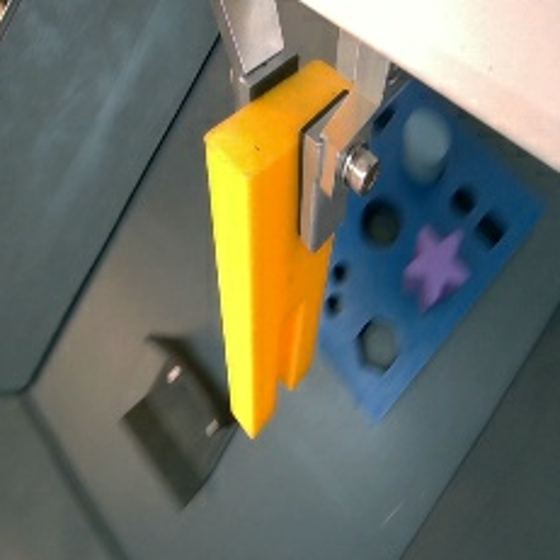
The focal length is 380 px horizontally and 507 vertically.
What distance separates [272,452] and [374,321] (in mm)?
170

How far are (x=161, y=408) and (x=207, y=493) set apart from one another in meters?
0.10

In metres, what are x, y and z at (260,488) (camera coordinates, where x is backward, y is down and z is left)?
(-0.460, 0.190, 0.024)

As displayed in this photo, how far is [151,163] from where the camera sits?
551 millimetres

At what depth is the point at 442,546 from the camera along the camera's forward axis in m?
0.37

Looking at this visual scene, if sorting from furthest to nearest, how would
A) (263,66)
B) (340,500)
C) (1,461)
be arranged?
(1,461), (340,500), (263,66)

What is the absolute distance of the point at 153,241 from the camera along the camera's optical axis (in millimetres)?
537

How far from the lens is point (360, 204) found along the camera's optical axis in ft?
1.34

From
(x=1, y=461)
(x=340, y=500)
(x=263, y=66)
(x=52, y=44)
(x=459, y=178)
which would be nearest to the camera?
(x=263, y=66)

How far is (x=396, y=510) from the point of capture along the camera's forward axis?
0.41 m

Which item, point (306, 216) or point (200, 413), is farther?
point (200, 413)

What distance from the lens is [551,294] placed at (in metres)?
0.39

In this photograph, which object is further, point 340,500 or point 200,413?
point 200,413

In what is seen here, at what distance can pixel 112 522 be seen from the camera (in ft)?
1.68

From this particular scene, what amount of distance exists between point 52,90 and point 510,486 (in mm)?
624

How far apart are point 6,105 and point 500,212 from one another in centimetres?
59.0

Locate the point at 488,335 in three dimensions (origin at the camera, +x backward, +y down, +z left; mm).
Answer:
(-405, 45, -223)

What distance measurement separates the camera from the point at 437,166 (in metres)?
0.35

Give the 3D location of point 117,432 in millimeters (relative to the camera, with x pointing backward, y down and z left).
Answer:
(-524, 160, 226)

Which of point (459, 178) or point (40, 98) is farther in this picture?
point (40, 98)

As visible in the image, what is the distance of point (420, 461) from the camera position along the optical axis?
0.41 m

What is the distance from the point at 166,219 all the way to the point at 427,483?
1.360 feet

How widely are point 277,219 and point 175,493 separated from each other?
400mm
